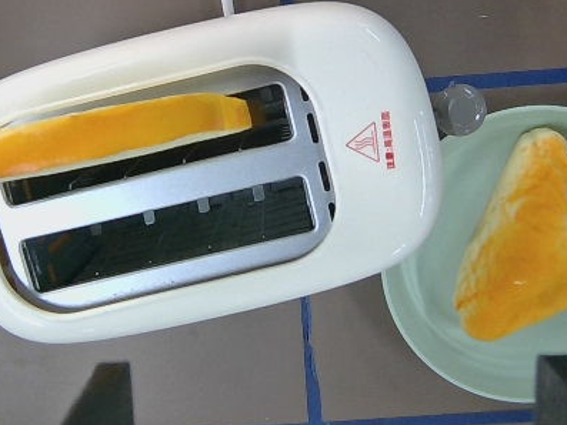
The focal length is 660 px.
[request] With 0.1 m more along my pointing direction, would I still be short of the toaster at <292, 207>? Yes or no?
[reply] yes
